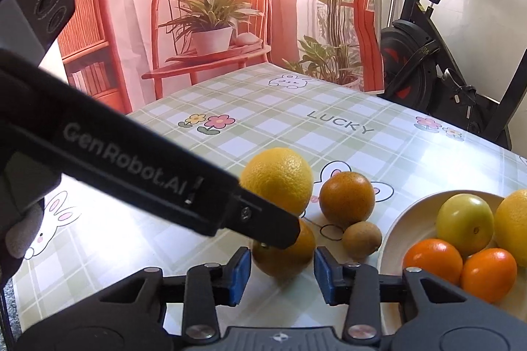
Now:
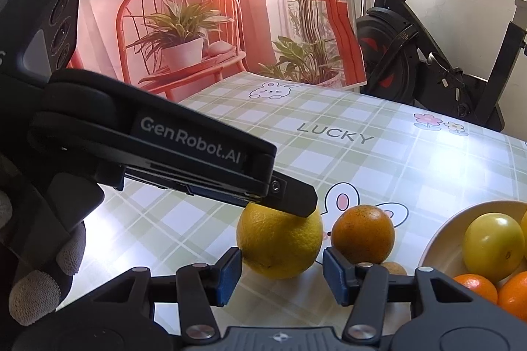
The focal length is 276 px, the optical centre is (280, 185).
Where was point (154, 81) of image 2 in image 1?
[180, 61]
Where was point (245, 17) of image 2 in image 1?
[275, 13]
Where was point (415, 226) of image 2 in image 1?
[398, 204]
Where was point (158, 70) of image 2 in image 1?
[186, 52]
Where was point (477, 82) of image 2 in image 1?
[490, 103]
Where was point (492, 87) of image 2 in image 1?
[502, 110]
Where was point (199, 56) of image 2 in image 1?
[226, 44]
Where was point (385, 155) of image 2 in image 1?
[381, 145]
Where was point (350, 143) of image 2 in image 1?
[352, 131]
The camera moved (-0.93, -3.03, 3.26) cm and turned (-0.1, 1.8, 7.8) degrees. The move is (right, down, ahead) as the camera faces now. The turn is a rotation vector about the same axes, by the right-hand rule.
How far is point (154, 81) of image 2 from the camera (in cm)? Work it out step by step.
Same point in image 1: (180, 61)
Lens distortion: too large to triangulate
Depth ~ 73.5 cm
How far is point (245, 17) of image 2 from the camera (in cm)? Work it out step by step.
Same point in image 1: (275, 13)
Lens distortion: too large to triangulate
Depth ~ 78.7 cm
